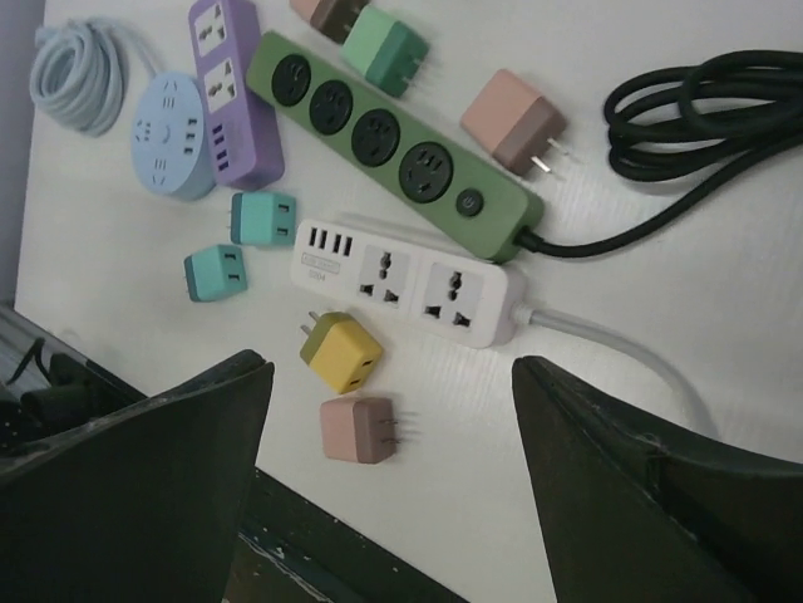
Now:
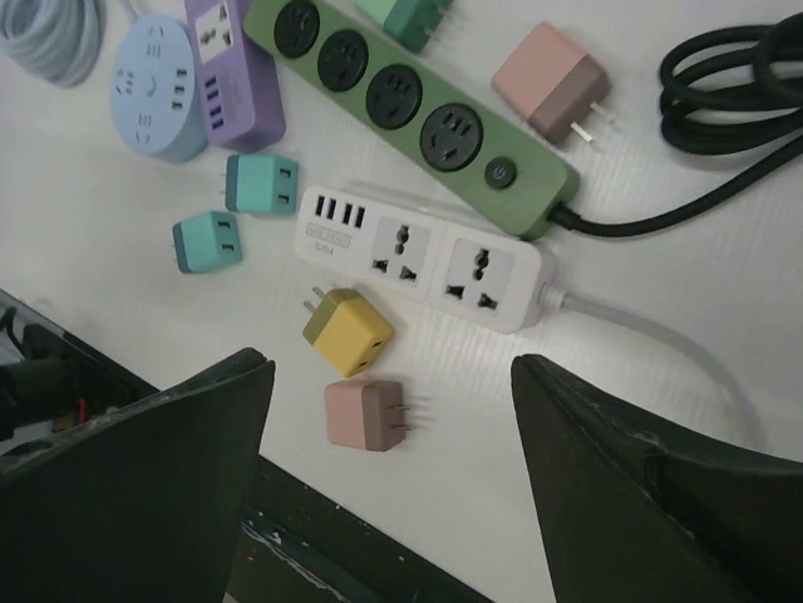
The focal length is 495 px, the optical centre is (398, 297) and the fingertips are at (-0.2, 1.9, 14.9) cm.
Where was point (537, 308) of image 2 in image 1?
[509, 324]
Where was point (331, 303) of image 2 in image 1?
[325, 325]
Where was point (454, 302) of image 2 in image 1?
[433, 321]
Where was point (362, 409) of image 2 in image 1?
[353, 424]
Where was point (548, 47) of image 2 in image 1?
[507, 90]
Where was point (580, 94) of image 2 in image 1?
[536, 131]
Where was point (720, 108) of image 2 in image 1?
[658, 140]
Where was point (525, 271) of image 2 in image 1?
[493, 291]
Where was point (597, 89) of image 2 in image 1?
[552, 126]
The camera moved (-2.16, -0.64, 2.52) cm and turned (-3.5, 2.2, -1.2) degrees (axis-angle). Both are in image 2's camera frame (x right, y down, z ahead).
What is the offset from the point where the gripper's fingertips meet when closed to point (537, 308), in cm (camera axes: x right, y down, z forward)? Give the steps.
In image 1: (509, 324)
Lens distortion: small
Corrected for the turn = (509, 324) rotated by (3.5, -2.2, 1.2) degrees = (489, 296)
Shift in x = 489 − 537 = -48 px
Pixels from centre = 489 − 398 = 91 px
Depth = (focal length × move right − pixels from centre × move ahead) / shift = (495 × (-2.16) − 91 × 2.52) / (-48) = (-1069.2 − 229.32) / (-48) = -1298.52 / (-48) = 27.1 cm
Right of the camera = (x − centre x) × depth / focal length = (537 − 398) × 27.1 / 495 = 7.6 cm
Down from the camera = (y − centre y) × depth / focal length = (308 − 297) × 27.1 / 495 = 0.6 cm
Offset = (right, down, depth) − fingertips = (7.6, 0.6, 27.1) − (-0.2, 1.9, 14.9) = (7.8, -1.3, 12.2) cm
Between the fingers? no
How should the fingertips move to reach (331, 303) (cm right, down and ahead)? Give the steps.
In image 1: (325, 325)
Lens distortion: small
Corrected for the turn = (325, 325) rotated by (3.5, -2.2, 1.2) degrees = (305, 293)
Shift in x = 305 − 331 = -26 px
Pixels from centre = 305 − 398 = -93 px
Depth = (focal length × move right − pixels from centre × move ahead) / shift = (495 × (-2.16) − (-93) × 2.52) / (-26) = (-1069.2 − (-234.36)) / (-26) = -834.84 / (-26) = 32.1 cm
Right of the camera = (x − centre x) × depth / focal length = (331 − 398) × 32.1 / 495 = -4.3 cm
Down from the camera = (y − centre y) × depth / focal length = (303 − 297) × 32.1 / 495 = 0.4 cm
Offset = (right, down, depth) − fingertips = (-4.3, 0.4, 32.1) − (-0.2, 1.9, 14.9) = (-4.1, -1.5, 17.2) cm
Between the fingers? no
